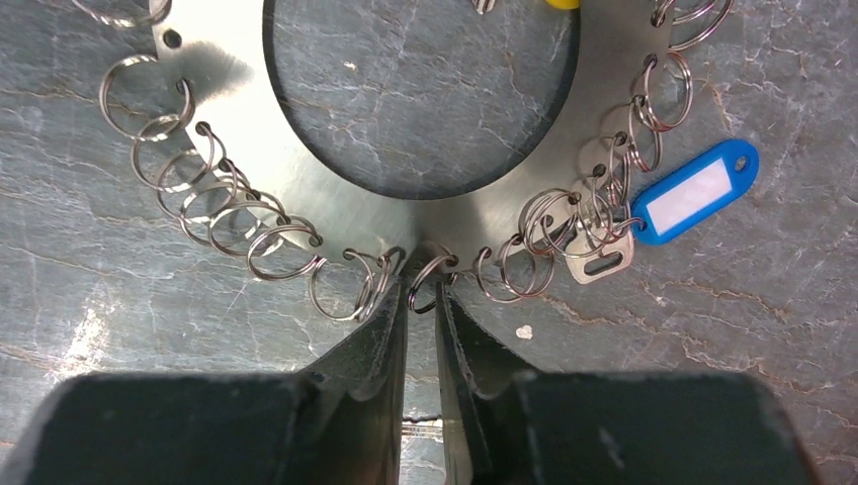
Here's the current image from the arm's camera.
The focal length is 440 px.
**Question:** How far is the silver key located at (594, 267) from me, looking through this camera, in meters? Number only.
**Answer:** 0.159

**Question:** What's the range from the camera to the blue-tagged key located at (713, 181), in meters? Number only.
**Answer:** 0.148

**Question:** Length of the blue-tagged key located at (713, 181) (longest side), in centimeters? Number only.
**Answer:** 4.9

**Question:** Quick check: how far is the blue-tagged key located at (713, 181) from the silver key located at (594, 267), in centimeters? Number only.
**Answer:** 4.9

